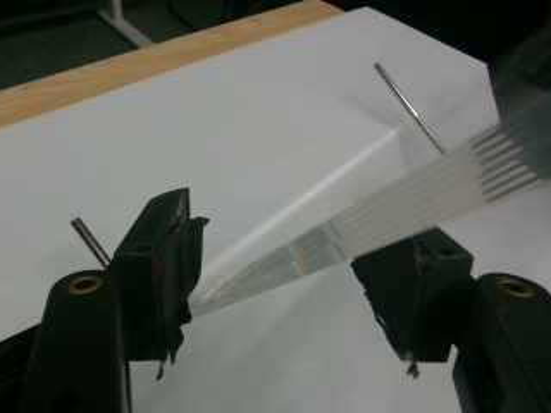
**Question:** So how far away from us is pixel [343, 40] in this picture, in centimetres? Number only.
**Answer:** 49.2

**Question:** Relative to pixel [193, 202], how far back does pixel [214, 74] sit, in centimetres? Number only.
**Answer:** 11.8

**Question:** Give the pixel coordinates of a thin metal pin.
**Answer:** [410, 109]

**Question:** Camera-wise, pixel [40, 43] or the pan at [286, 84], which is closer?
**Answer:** Pan not visible.

